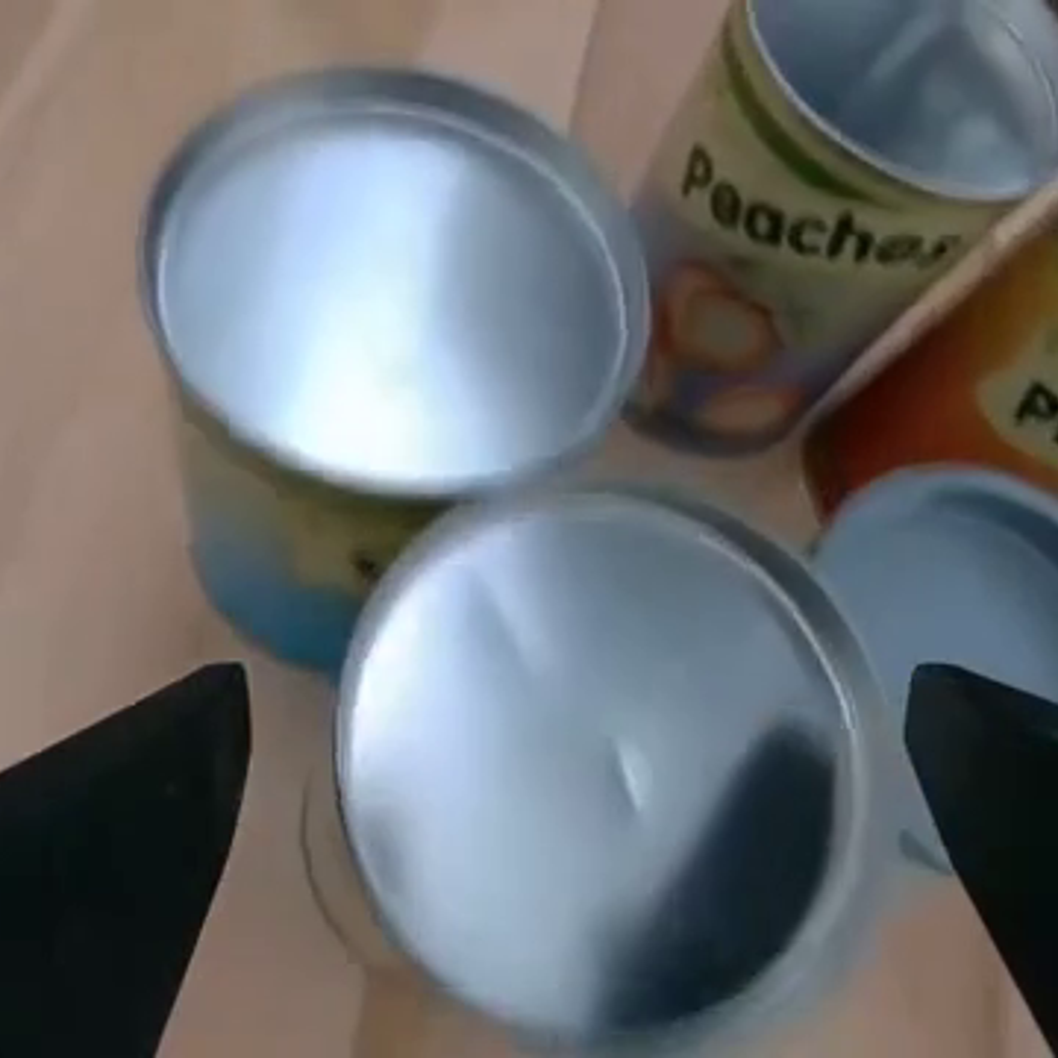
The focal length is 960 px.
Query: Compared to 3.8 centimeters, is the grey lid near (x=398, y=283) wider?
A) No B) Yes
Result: B
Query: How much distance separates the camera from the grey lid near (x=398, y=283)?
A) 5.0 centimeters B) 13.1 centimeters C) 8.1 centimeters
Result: B
